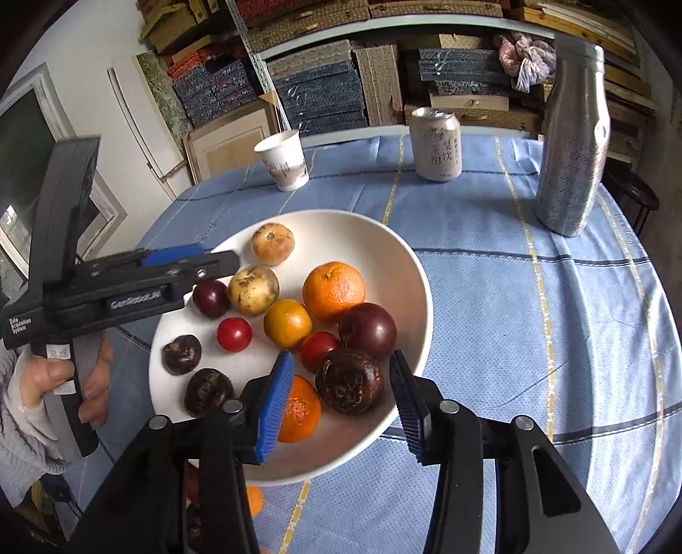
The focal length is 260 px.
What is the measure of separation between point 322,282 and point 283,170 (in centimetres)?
25.7

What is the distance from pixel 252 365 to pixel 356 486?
12.5 cm

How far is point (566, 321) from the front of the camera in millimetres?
155

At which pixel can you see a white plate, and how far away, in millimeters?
[358,230], 240 millimeters

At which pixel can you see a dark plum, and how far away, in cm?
[368,330], 15.5 cm

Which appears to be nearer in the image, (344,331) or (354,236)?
(344,331)

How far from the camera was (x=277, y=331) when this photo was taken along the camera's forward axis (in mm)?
182

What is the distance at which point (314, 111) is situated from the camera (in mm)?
1023

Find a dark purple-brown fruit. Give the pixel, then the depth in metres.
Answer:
[348,380], 0.139 metres

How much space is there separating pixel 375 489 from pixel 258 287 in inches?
6.97

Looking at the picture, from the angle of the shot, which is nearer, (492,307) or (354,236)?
(492,307)

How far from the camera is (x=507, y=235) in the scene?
0.226 m

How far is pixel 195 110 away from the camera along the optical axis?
1.089 metres

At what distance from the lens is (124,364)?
25.4 centimetres

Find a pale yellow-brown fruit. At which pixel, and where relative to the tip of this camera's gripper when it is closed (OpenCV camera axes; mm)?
(254, 290), offset (-74, -37, 80)

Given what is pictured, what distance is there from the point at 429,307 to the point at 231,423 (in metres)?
0.134

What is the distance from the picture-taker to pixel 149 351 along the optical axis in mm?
257

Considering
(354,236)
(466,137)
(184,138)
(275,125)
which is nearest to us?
(354,236)

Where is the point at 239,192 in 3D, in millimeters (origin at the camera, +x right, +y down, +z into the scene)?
(-196, -185, 445)

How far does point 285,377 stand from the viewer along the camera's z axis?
0.342 feet

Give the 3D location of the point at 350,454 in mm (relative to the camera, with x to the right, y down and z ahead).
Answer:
(4, 86, 118)
